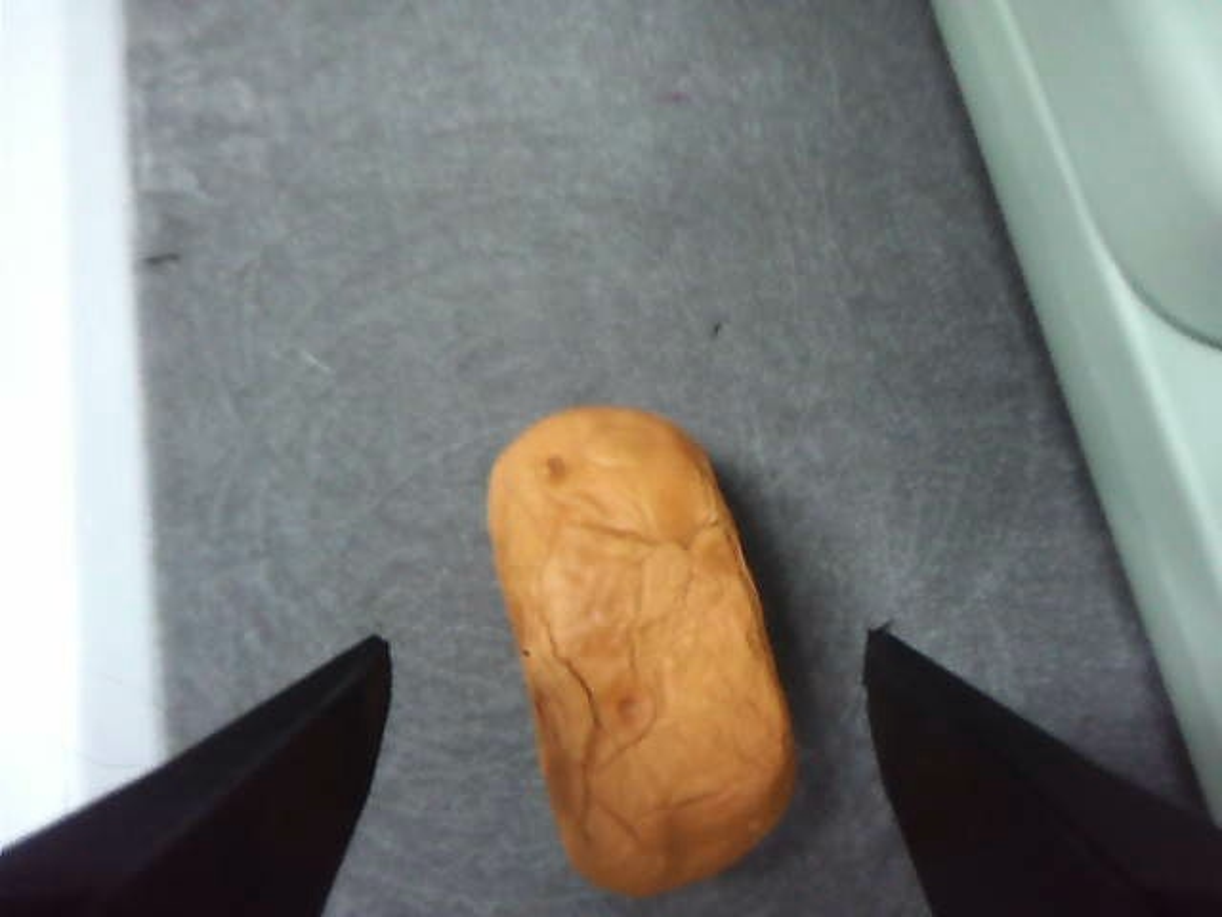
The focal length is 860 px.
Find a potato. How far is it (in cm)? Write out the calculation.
Position in the image: (663, 736)
Edges: (580, 407), (699, 877)
Span in pixels = sqrt((699 - 580)^2 + (877 - 407)^2) = 485 px
Actual span ≈ 9.0 cm
Depth = focal length * actual span / span in pixels = 860 * 9.0 / 485 = 16.0 cm
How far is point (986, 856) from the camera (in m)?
0.089
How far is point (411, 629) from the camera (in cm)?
19.8
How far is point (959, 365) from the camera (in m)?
0.213
